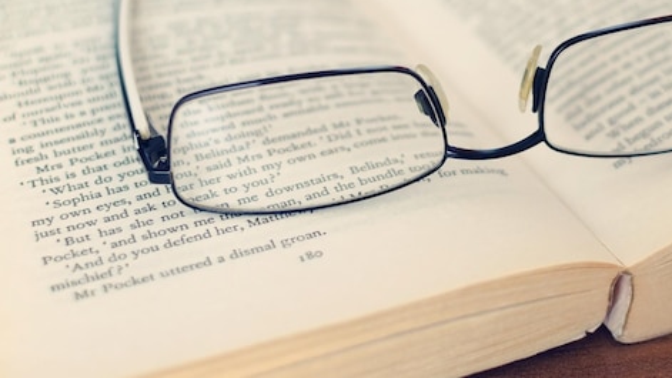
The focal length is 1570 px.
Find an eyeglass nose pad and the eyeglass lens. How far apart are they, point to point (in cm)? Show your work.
Eyeglass nose pad: pixel (528, 79), depth ≈ 30.5 cm
Eyeglass lens: pixel (303, 143), depth ≈ 29.5 cm
Gap across the image ≈ 4.4 cm
Depth gap = 30.5 − 29.5 = 1.0 cm
Distance = √(gap across the image² + depth gap²) = √(4.4² + 1.0²) = 4.5 cm
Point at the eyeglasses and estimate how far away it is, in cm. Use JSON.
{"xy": [413, 110], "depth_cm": 30.8}
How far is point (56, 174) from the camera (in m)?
0.28
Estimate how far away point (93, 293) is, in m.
0.26
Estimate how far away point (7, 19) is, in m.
0.32
